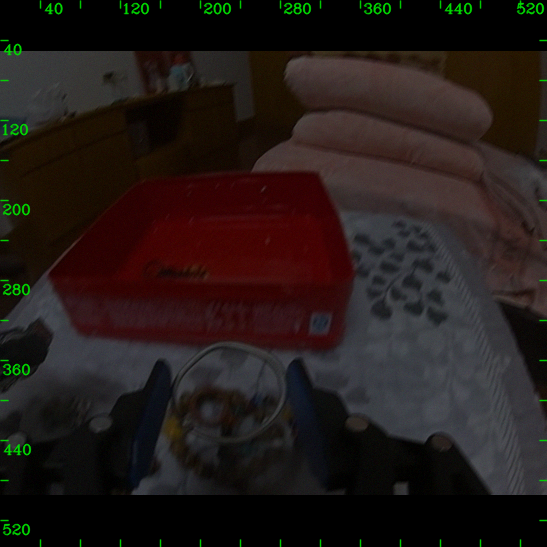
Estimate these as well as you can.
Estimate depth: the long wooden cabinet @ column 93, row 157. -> 136 cm
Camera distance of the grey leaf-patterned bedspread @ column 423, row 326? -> 24 cm
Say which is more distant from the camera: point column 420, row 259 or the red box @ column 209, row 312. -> Point column 420, row 259
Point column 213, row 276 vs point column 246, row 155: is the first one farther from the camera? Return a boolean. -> False
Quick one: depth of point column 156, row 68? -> 203 cm
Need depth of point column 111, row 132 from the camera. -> 143 cm
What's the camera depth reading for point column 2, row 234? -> 126 cm
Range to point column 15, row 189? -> 106 cm
